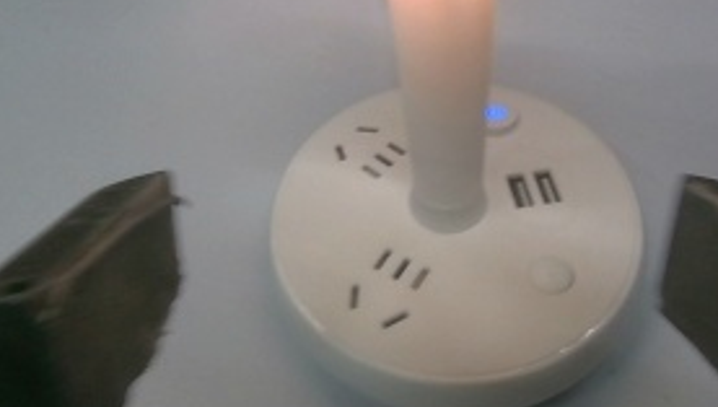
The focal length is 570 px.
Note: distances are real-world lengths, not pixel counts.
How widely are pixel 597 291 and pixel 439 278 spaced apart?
0.143 feet

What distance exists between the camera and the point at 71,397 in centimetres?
6.6

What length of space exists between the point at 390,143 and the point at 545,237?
61 millimetres

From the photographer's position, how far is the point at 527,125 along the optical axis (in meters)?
0.197

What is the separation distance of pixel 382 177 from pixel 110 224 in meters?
0.119

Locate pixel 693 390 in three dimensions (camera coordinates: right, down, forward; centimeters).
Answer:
(9.8, 5.4, 16.6)

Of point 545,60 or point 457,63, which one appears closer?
point 457,63

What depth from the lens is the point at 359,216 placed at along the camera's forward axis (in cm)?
18.1

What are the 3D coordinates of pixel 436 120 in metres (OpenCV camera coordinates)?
(0.019, -0.021, 0.139)

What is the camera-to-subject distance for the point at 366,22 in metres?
0.289

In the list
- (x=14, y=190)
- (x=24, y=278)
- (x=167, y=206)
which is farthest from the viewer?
(x=14, y=190)

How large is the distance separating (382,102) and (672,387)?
131 millimetres

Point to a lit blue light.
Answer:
[496, 115]

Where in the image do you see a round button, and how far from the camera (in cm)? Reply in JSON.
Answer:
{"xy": [550, 276], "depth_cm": 16.1}

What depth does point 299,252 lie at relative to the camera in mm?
177

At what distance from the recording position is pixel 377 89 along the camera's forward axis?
10.13 inches

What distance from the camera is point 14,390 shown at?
6.4cm

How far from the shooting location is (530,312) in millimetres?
156

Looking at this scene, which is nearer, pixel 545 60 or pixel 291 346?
pixel 291 346
